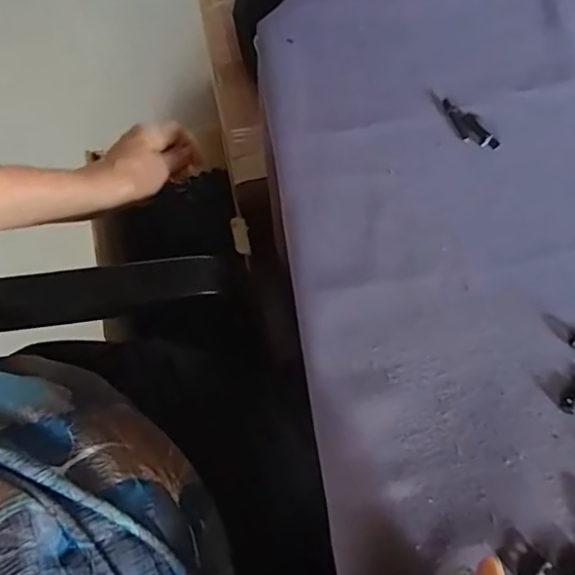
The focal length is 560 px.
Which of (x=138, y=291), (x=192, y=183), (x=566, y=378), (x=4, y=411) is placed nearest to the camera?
(x=4, y=411)

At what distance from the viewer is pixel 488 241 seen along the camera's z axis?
1.216 feet

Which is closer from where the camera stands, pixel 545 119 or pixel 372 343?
pixel 372 343

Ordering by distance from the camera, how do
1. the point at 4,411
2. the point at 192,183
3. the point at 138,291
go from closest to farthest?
1. the point at 4,411
2. the point at 138,291
3. the point at 192,183

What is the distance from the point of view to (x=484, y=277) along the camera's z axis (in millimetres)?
360

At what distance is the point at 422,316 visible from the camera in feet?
1.157

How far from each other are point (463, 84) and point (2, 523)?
0.399 m

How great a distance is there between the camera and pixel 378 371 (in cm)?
34.3

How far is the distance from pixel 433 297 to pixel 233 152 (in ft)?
1.547

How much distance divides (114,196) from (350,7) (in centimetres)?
23.7

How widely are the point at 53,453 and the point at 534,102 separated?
0.395m

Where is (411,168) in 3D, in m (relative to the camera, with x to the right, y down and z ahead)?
(0.086, -0.083, 0.389)

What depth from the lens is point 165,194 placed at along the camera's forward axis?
0.917m

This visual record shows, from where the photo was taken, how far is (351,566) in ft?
1.014

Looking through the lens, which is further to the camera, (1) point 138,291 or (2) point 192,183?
(2) point 192,183

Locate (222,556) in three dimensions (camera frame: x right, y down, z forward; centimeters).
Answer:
(-4.2, 17.5, 36.8)

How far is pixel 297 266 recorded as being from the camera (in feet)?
1.207

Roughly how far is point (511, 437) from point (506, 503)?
3.7 cm

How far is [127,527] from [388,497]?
0.143 metres

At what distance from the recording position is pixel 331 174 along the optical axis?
1.274ft

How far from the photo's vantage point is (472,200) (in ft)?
1.246

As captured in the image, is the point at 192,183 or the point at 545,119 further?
the point at 192,183

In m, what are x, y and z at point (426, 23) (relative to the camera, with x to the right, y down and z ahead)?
(0.108, -0.205, 0.432)
